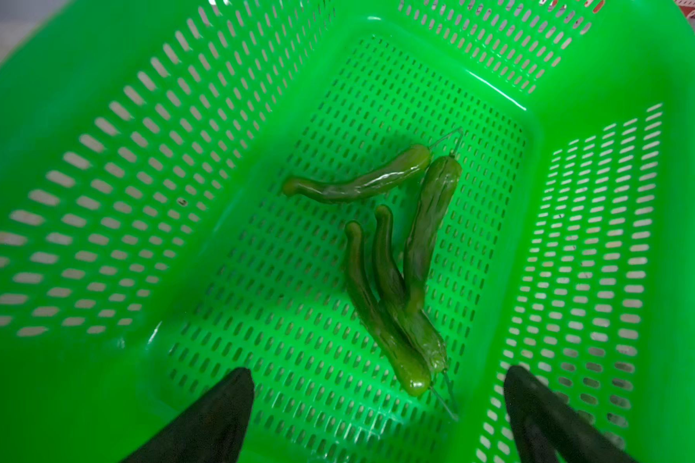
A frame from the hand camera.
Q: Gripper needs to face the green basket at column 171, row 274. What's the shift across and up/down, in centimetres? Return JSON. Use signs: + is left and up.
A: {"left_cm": 11.3, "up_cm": 0.3}
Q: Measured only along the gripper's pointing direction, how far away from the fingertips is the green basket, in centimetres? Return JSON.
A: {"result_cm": 5.7}
